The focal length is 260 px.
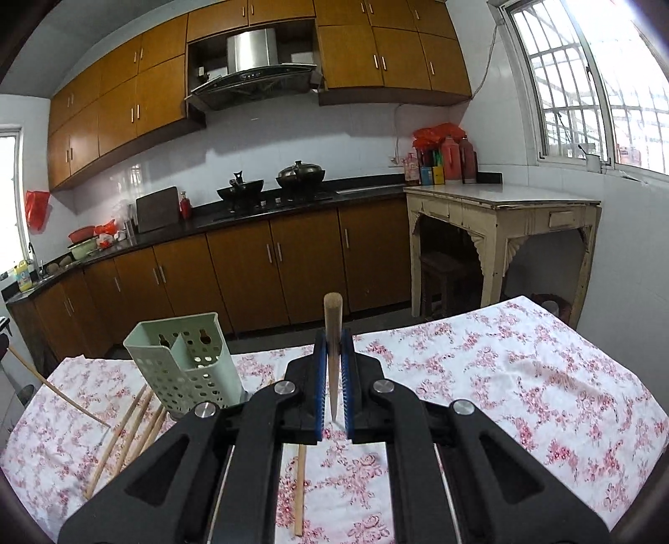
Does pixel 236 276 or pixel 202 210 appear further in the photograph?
pixel 202 210

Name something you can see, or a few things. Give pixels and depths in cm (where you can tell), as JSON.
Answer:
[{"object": "worn cream side table", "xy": [502, 209], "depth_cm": 63.6}, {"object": "window", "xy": [586, 84]}]

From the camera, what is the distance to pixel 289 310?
5.038 ft

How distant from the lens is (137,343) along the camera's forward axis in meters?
0.256

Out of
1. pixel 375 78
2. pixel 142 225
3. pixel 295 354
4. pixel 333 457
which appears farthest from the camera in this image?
pixel 142 225

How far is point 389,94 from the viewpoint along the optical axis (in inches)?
58.17

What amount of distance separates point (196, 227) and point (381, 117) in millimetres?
1547

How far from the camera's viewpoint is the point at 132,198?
1613mm

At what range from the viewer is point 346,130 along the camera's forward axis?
172.5cm

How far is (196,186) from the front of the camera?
1689mm

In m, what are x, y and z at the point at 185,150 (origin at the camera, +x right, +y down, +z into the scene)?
(-1.141, -0.938, 1.586)

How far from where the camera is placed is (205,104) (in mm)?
1330

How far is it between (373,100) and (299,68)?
2.225 feet

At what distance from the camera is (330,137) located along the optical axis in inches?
68.03

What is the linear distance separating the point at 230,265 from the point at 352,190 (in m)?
0.993

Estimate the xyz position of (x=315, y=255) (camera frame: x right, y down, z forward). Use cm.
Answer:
(-10.4, -9.2, 143.6)

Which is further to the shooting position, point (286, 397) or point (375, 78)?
point (375, 78)

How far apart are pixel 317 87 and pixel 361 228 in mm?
1140
